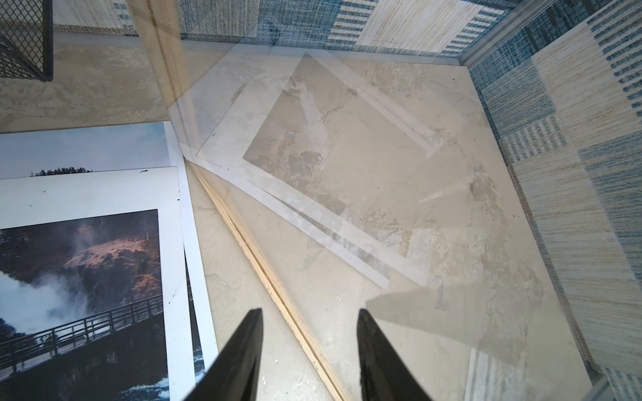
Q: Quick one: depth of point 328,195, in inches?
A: 14.2in
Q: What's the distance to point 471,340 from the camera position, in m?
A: 0.382m
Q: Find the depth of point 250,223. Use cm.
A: 31.1cm
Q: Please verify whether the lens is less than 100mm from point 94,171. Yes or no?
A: no
